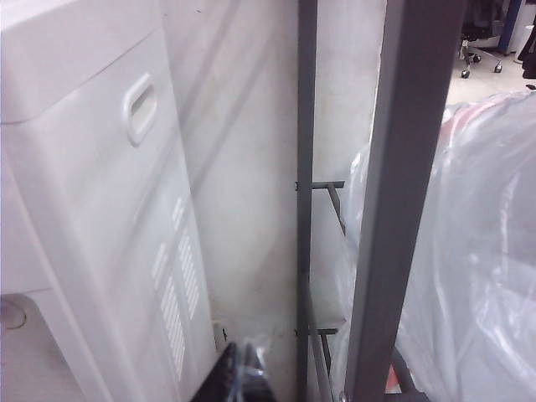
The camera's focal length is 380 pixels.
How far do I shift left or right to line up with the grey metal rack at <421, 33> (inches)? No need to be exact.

Right 2 inches.

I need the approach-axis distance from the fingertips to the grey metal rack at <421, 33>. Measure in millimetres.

58 millimetres.

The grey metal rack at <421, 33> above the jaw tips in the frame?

Yes.

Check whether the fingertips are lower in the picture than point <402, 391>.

No.

